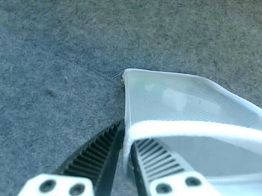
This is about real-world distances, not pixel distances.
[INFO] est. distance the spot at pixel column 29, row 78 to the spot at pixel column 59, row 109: 6.3 centimetres.
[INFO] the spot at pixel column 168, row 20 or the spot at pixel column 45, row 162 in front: The spot at pixel column 45, row 162.
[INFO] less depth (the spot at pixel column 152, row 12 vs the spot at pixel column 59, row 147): The spot at pixel column 59, row 147.
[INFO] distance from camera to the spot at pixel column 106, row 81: 27.0 centimetres.
